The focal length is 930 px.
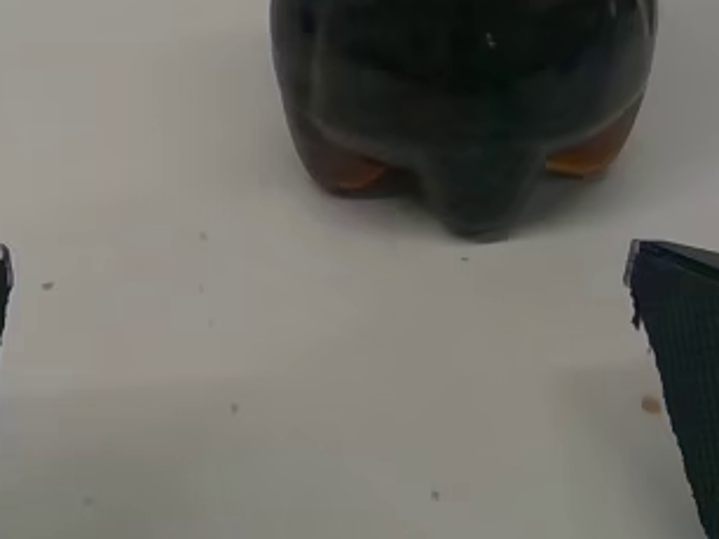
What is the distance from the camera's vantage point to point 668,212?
157 mm

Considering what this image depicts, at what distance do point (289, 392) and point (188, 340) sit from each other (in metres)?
0.018

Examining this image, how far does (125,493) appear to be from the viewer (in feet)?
0.367

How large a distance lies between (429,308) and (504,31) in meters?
0.042

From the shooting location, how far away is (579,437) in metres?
0.122

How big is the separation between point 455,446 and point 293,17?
72 mm

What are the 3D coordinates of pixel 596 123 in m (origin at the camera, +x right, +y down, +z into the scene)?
(0.036, -0.023, 0.146)

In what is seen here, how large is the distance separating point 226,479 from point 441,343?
0.037 meters

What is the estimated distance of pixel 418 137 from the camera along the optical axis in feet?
0.470

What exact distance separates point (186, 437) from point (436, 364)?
36 millimetres

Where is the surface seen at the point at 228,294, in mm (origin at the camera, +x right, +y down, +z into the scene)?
(-20, 4, 144)

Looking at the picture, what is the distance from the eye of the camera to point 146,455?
11.7cm

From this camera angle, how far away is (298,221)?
15.8 centimetres

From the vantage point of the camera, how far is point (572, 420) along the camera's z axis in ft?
0.406

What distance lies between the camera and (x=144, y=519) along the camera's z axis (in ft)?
0.359

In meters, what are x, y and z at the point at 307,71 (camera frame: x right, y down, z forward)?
(-0.008, -0.032, 0.149)

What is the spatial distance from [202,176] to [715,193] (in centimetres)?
8.7

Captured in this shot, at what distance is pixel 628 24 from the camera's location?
14.2cm
